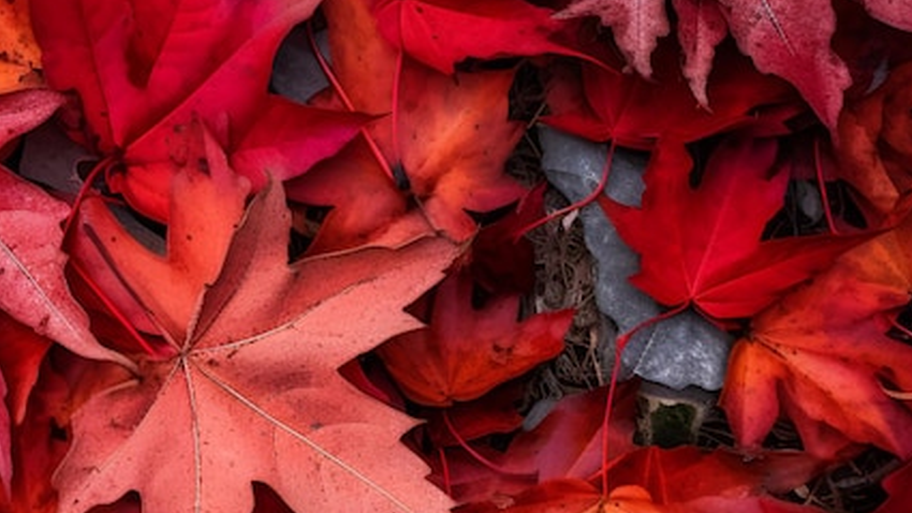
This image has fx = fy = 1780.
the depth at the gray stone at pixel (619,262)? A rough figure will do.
That's 39 cm.
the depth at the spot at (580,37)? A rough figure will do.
That's 38 cm.
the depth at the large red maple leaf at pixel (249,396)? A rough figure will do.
That's 35 cm.
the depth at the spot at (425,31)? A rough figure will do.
That's 37 cm.
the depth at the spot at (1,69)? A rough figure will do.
That's 38 cm.
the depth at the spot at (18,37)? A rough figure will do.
That's 38 cm.
